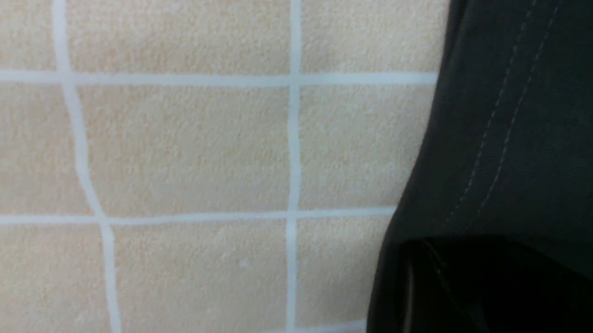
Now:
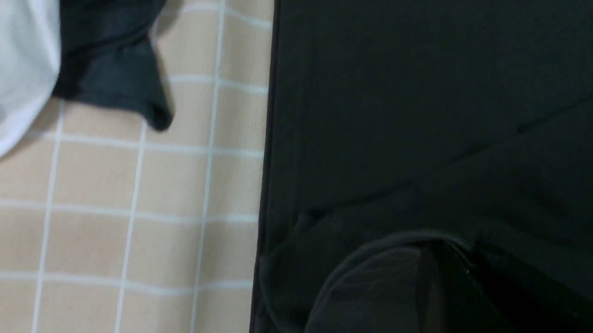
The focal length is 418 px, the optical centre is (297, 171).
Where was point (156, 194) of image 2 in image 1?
out of view
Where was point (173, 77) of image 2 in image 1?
out of view
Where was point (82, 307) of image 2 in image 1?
out of view
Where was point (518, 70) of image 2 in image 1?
out of view
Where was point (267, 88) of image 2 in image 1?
out of view
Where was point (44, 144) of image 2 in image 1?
out of view
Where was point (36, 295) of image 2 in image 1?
out of view
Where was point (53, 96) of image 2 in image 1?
out of view
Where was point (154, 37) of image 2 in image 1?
out of view
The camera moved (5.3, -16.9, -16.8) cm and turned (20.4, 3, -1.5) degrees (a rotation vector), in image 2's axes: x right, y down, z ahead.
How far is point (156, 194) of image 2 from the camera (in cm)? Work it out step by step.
Same point in image 1: out of view, so can't triangulate
Depth ≈ 25.6 cm
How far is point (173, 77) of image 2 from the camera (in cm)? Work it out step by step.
Same point in image 1: out of view, so can't triangulate
Depth ≈ 25.6 cm
